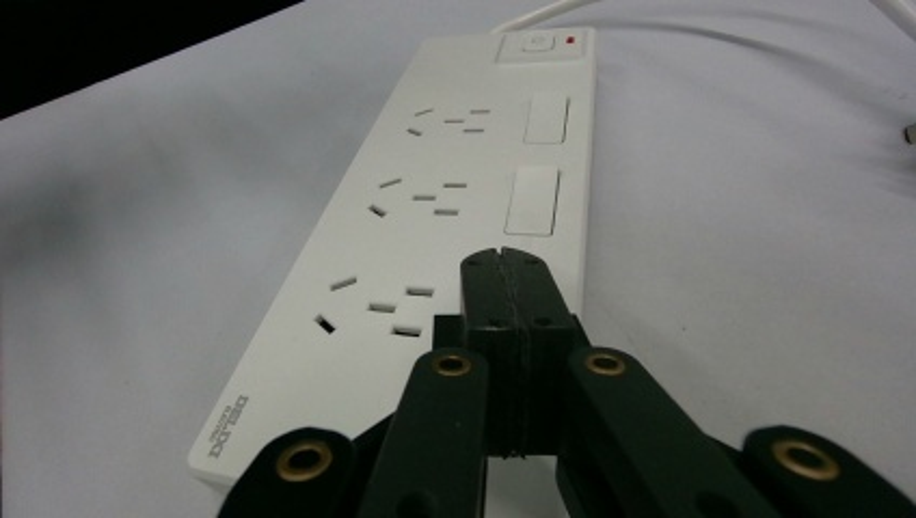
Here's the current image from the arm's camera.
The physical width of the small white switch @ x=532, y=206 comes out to 1.2 centimetres.
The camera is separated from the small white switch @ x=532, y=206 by 14.1 centimetres.
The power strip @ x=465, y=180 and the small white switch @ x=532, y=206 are 2.7 centimetres apart.
